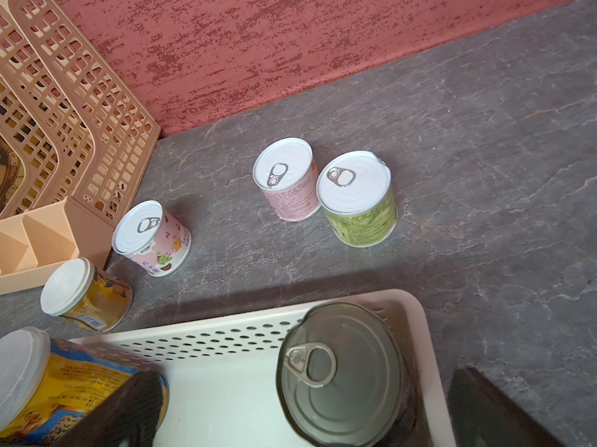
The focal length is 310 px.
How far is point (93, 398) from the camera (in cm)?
24.7
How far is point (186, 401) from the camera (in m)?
0.313
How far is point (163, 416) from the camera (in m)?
0.309
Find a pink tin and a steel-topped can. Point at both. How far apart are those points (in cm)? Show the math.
Pink tin: at (285, 171), depth ≈ 36.0 cm
Steel-topped can: at (356, 198), depth ≈ 30.4 cm
Difference in the image plane ≈ 7.8 cm
Depth difference = 36.0 - 30.4 = 5.6 cm
Total distance = √(difference in the image plane² + depth difference²) = √(7.8² + 5.6²) = 9.6 cm
